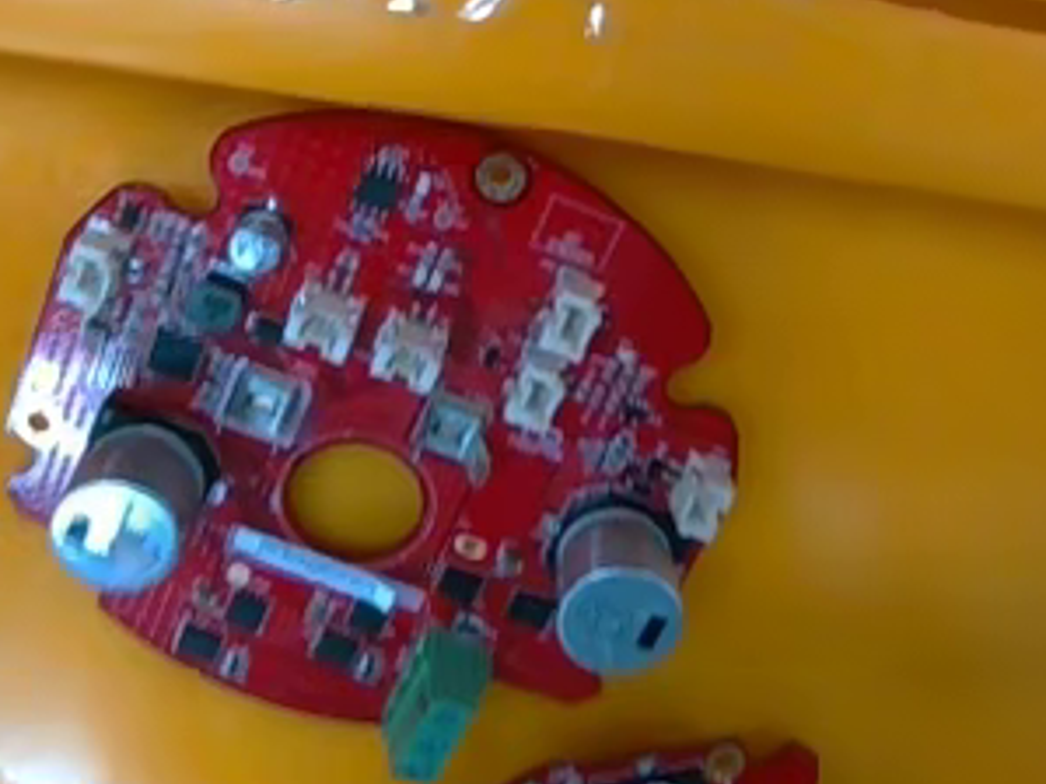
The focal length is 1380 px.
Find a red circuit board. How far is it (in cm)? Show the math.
Location: (460, 257)
Opposite edges: (46, 307), (670, 515)
Size in pixels = √((670 - 46)² + (515 - 307)²) = 658 px
Actual size ≈ 8.6 cm
Depth = focal length × actual size / size in pixels = 1380 × 8.6 / 658 = 18.0 cm
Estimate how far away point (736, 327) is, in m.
0.188
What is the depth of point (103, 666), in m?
0.195
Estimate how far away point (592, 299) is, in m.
0.171
